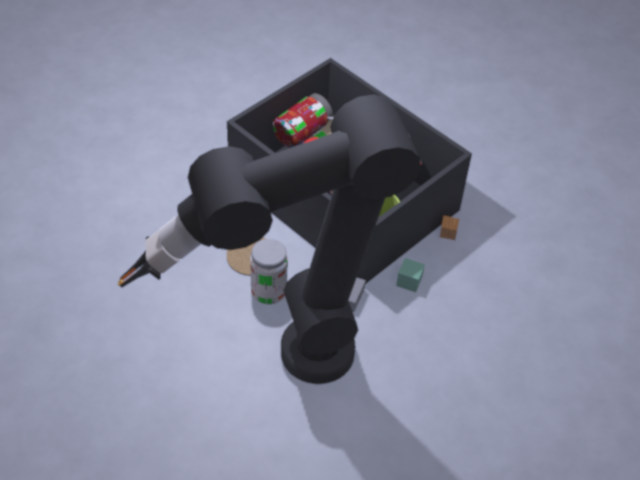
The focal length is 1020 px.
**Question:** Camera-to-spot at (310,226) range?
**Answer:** roughly 205 cm

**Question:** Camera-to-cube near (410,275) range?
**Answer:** roughly 199 cm

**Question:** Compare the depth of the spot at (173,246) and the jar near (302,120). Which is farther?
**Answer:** the jar near (302,120)

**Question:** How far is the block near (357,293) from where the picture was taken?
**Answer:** roughly 197 cm

